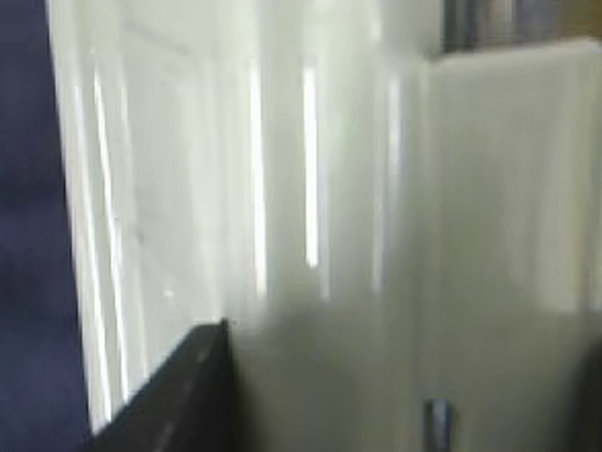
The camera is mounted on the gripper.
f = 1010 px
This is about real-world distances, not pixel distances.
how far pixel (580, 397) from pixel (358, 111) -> approx 3.8 cm
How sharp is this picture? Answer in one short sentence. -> It is quite blurry, with little fine detail visible.
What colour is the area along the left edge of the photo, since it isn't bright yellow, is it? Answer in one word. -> Navy
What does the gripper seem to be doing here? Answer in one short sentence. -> It seems to be reaching toward or handling something glossy and pale, but the exact task isn't clear.
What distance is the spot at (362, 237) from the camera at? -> Looks like 9.2 cm.
